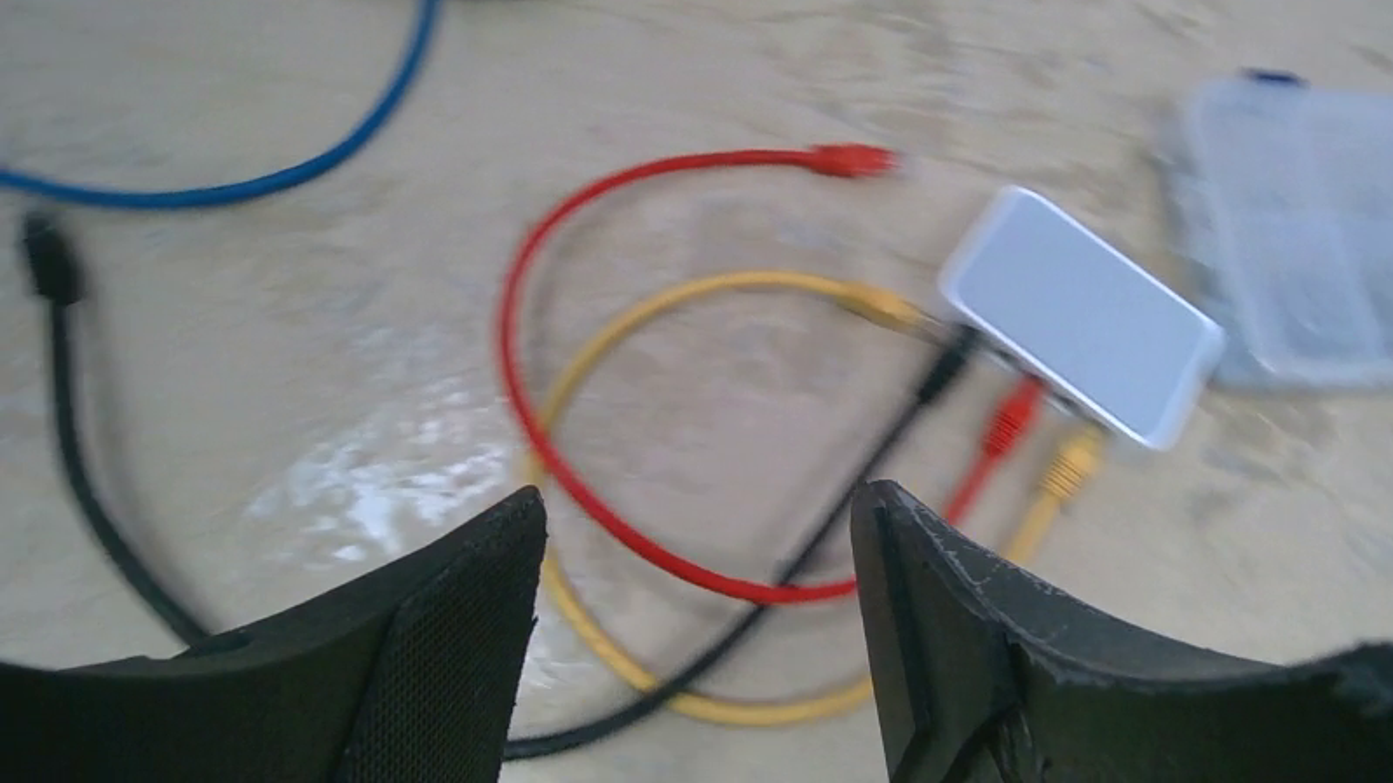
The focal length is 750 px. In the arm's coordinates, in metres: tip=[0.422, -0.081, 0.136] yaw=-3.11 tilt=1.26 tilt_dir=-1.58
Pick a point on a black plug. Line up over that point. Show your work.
Black plug: at (53, 267)
Going straight down, the gripper lands at: (678, 567)
Gap right in the picture ≈ -0.213 m
Gap up in the picture ≈ 0.094 m
Picture right, in the arm's axes = (cos(yaw), sin(yaw)) = (cos(-3.11), sin(-3.11)) = (-1.000, -0.032)
Picture up, in the arm's axes = (-sin(yaw), cos(yaw)) = (0.032, -1.000)
Move = gap right * picture right + gap up * picture up = -0.213 * (-1.000, -0.032) + 0.094 * (0.032, -1.000) = (0.216, -0.087) m
Goal = tip + move = (0.422, -0.081) + (0.216, -0.087) = (0.638, -0.168) m
Length of the move = sqrt(0.216^2 + (-0.087)^2) = 0.233 m
Lined up before the move (within 0.02 m)? 0.233 >= 0.02, so no
